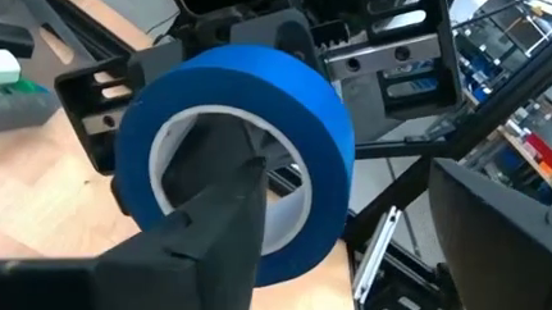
### sideways offset the blue tape roll at 247,80 vs gripper
A. 1 inch left B. 1 inch right
A.

### How far vertically does the blue tape roll at 247,80 sit from the gripper's forward line, in the gripper's own frame?
A. 1 inch down B. 1 inch up
B.

